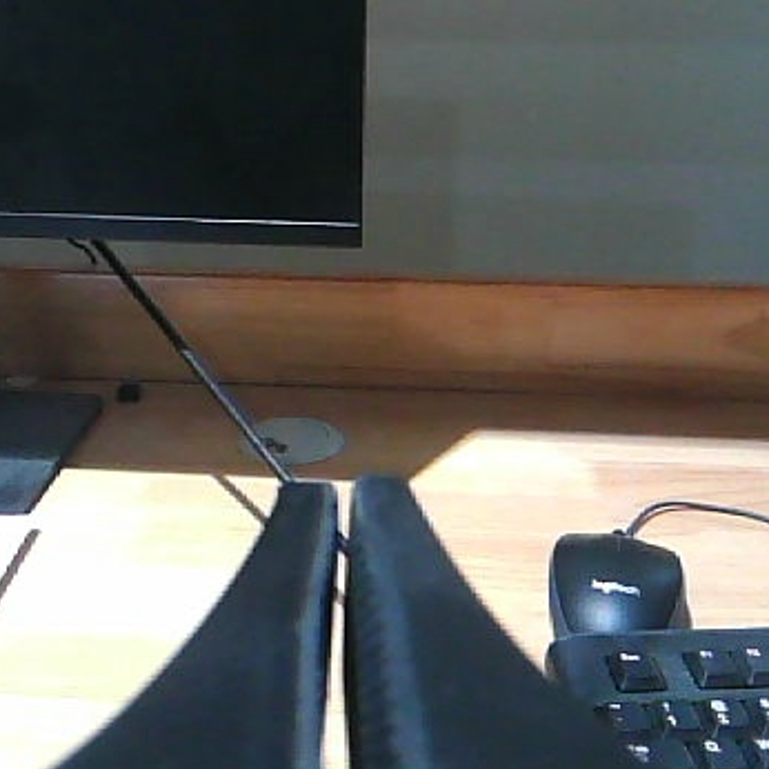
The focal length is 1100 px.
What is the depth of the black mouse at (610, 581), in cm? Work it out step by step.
Actual span ~ 5.8 cm
Opposite edges: (549, 586), (682, 577)
Apparent span = sqrt((682 - 549)**2 + (586 - 577)**2) = 133 px
Distance from the camera = focal length * actual span / apparent span = 1100 * 5.8 / 133 = 48.0 cm
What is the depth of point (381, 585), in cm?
9.3
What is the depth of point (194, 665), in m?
0.081
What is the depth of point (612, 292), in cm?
73.5
